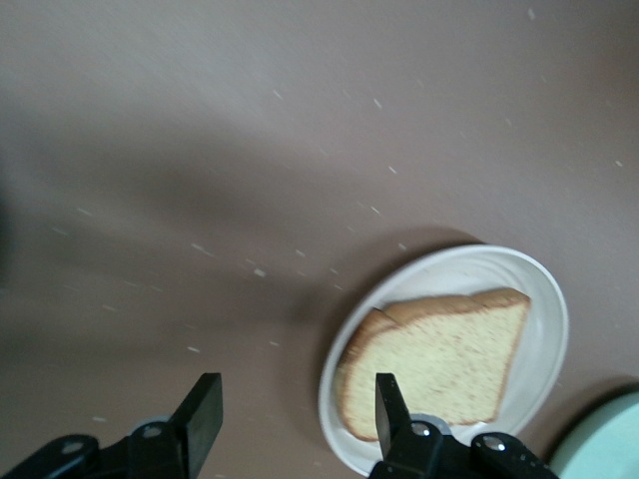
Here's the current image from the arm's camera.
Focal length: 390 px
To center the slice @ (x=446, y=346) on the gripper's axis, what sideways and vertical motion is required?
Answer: It's 9.9 centimetres to the right and 2.1 centimetres down.
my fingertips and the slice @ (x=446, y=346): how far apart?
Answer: 15.0 centimetres, roughly.
